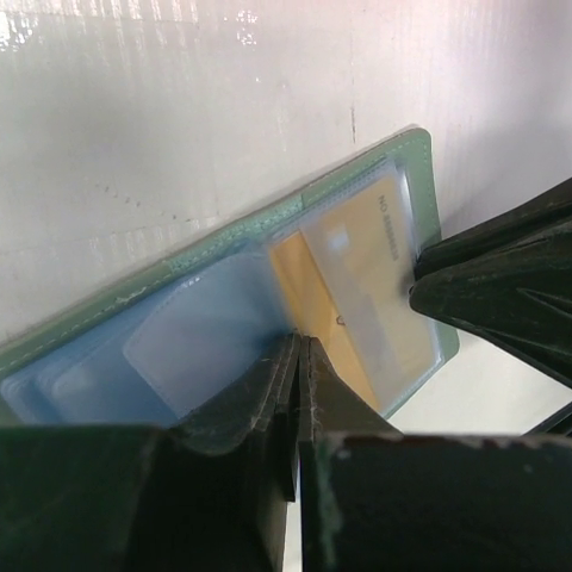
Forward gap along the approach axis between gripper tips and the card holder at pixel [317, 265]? Approx. 1.9 cm.
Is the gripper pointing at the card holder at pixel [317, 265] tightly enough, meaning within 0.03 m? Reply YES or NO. YES.
